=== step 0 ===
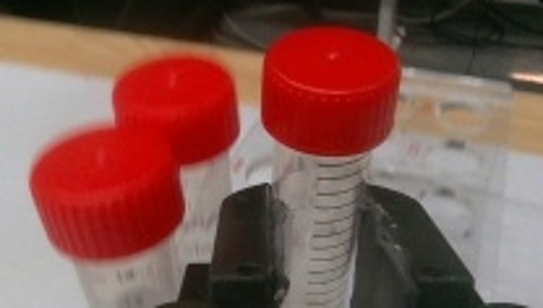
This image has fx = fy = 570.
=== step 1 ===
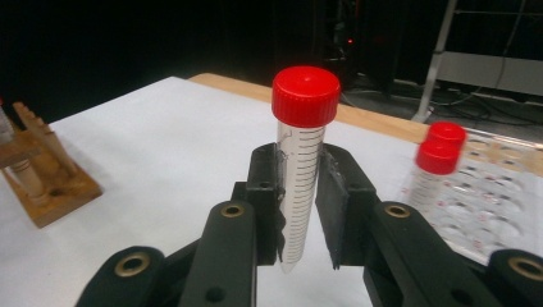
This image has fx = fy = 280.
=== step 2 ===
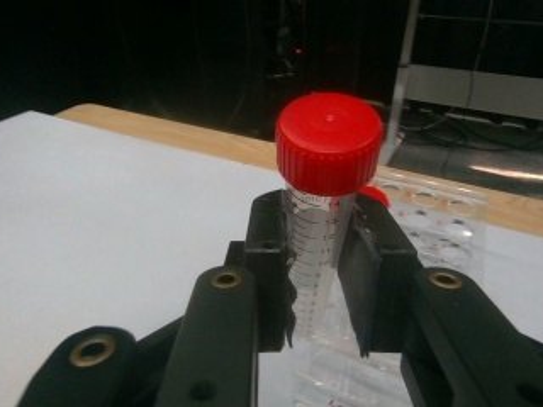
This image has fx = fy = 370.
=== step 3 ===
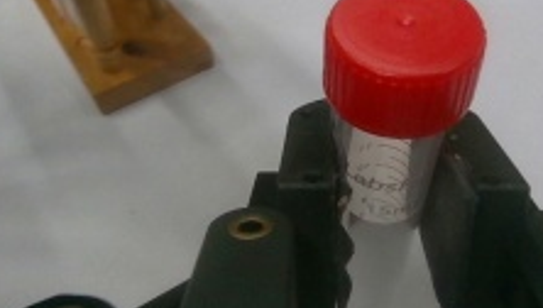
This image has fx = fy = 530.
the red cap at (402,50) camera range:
54 millimeters.
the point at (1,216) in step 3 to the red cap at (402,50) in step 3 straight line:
243 millimeters.
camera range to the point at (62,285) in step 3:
226 millimeters.
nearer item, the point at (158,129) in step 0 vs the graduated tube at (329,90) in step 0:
The graduated tube at (329,90) in step 0.
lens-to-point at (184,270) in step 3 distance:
224 millimeters.
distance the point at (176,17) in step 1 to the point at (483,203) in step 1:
1401 millimeters.
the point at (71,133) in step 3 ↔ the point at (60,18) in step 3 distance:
90 millimeters.
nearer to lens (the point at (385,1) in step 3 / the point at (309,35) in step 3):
The point at (385,1) in step 3.
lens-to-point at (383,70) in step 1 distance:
1660 millimeters.
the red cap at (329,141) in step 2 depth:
59 millimeters.
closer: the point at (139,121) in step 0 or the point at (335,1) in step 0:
The point at (139,121) in step 0.
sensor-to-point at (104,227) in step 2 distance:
349 millimeters.
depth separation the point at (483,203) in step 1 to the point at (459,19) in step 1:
1307 millimeters.
